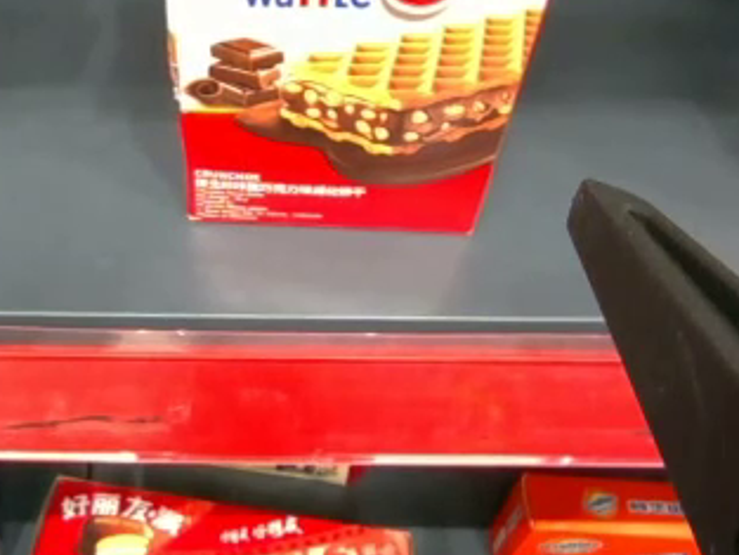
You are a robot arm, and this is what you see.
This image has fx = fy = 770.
Query: What is the distance between the camera and the wafer box at [381, 10], in m? A rough figure will do.
Result: 0.20
Query: Distance, the wafer box at [381, 10] to the surface at [473, 426], in m? A rough figure will do.
Result: 0.13
Query: Camera distance of the surface at [551, 504], in m? A rough figure will do.
Result: 0.55
Query: How far is the surface at [10, 499] located from the surface at [378, 258], in m? A rough figure will do.
Result: 0.46
Query: Please estimate how far the surface at [551, 504] lies from the surface at [522, 549]. I need it in m. A rough figure will do.
Result: 0.04
Query: Depth to the surface at [378, 258], please. I need it in m. A rough figure will do.
Result: 0.26
